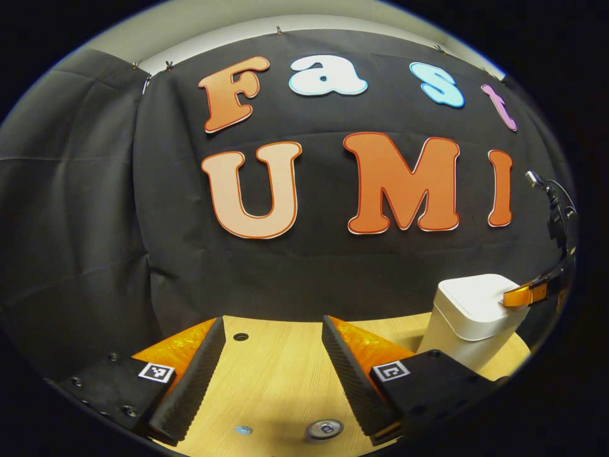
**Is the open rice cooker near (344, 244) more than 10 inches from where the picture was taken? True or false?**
Not in view.

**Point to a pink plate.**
No pink plate in view.

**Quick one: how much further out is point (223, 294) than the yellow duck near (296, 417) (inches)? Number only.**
No yellow duck visible.

